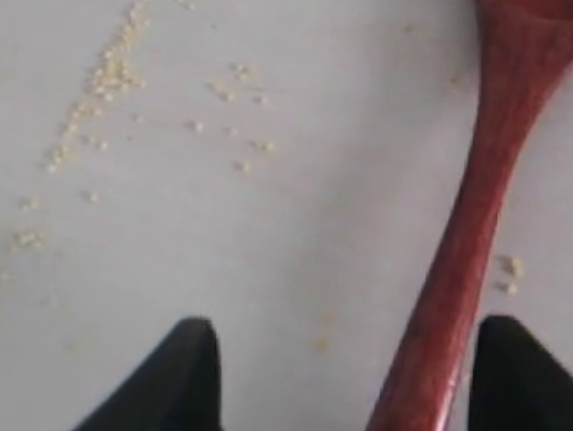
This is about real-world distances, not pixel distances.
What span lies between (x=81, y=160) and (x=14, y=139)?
0.02 meters

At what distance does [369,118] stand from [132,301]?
60mm

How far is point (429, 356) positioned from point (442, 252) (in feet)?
0.07

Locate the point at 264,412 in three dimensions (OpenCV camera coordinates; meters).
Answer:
(-0.004, 0.036, 0.165)

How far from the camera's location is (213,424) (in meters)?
0.12

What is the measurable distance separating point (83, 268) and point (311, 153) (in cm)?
5.1

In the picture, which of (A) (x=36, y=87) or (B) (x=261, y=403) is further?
(A) (x=36, y=87)

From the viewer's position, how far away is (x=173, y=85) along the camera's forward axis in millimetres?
190

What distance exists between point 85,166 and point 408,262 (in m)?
0.07

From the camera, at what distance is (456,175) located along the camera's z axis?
0.17 m

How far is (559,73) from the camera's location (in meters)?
0.17

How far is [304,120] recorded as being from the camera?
0.597 ft

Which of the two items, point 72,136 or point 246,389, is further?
point 72,136

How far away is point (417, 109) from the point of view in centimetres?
17.8

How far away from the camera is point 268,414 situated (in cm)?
16.5

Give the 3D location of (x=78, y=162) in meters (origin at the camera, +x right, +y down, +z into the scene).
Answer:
(-0.044, -0.011, 0.187)

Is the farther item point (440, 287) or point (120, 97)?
point (120, 97)

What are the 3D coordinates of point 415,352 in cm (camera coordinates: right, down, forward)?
(2.2, 2.3, 15.0)

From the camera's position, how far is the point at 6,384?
175mm

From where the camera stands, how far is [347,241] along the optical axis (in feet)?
0.56

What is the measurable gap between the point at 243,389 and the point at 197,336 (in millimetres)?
59
